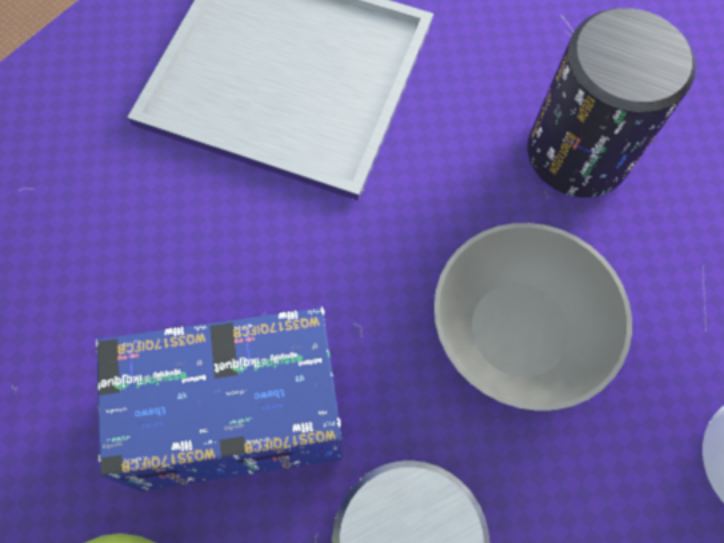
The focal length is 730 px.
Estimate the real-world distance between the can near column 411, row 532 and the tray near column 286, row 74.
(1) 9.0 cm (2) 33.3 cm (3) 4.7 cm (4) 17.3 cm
(2)
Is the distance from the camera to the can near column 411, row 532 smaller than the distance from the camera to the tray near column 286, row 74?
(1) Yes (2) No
(1)
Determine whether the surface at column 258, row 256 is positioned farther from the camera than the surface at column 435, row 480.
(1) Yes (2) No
(1)
